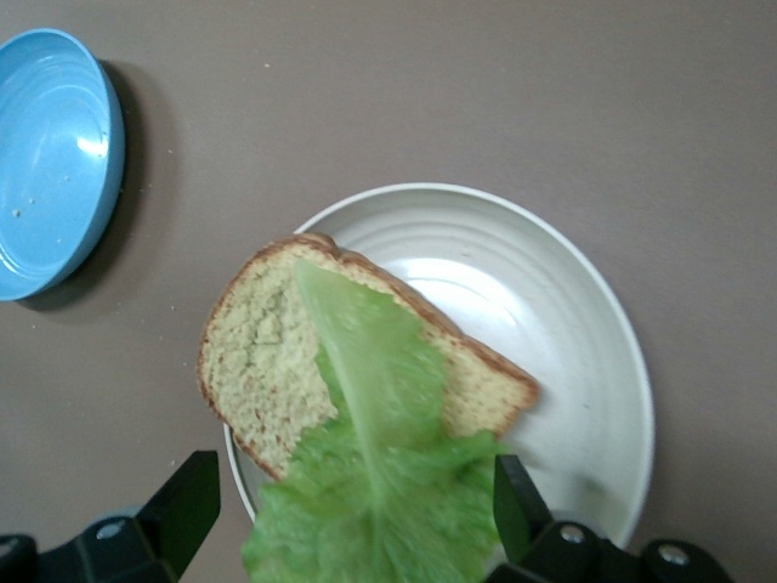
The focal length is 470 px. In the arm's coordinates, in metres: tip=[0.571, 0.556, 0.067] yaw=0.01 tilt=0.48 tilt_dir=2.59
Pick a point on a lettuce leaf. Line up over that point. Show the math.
Lettuce leaf: at (381, 501)
Spot straight below the gripper: (378, 456)
Error right in the picture ≈ -0.001 m
Error up in the picture ≈ -0.017 m
Picture right, in the arm's axes = (cos(yaw), sin(yaw)) = (cos(0.01), sin(0.01)) = (1.000, 0.010)
Picture up, in the arm's axes = (-sin(yaw), cos(yaw)) = (-0.010, 1.000)
Move = error right × picture right + error up × picture up = -0.001 × (1.000, 0.010) + (-0.017) × (-0.010, 1.000) = (-0.001, -0.017) m
Target = tip + move = (0.571, 0.556) + (-0.001, -0.017) = (0.570, 0.539) m
Length of the move = √((-0.001)² + (-0.017)²) = 0.017 m
Lined up before the move (within 0.02 m)? 0.017 < 0.02, so yes
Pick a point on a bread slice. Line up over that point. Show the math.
Bread slice: at (260, 381)
Spot straight below the gripper: (378, 456)
Error right in the picture ≈ -0.070 m
Error up in the picture ≈ 0.027 m
Picture right, in the arm's axes = (cos(yaw), sin(yaw)) = (cos(0.01), sin(0.01)) = (1.000, 0.010)
Picture up, in the arm's axes = (-sin(yaw), cos(yaw)) = (-0.010, 1.000)
Move = error right × picture right + error up × picture up = -0.070 × (1.000, 0.010) + 0.027 × (-0.010, 1.000) = (-0.070, 0.026) m
Target = tip + move = (0.571, 0.556) + (-0.070, 0.026) = (0.501, 0.582) m
Length of the move = √((-0.070)² + 0.026²) = 0.075 m
Lined up before the move (within 0.02 m)? 0.075 ≥ 0.02, so no
